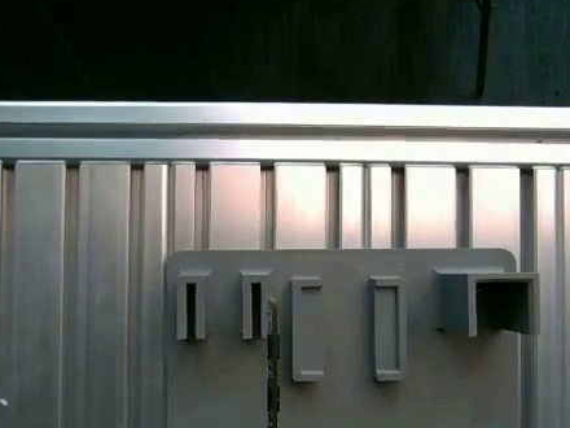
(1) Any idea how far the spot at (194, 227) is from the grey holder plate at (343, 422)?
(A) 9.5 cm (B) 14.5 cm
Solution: B
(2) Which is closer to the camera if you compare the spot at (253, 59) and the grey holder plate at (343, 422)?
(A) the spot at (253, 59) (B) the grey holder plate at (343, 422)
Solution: B
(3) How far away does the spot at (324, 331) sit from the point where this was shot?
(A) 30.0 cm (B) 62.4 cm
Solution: A
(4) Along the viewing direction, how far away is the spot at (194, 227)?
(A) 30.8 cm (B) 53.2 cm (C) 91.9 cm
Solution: A
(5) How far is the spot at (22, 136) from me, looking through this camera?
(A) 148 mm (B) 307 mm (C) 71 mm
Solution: B
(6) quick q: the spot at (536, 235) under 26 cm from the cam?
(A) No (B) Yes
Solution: A
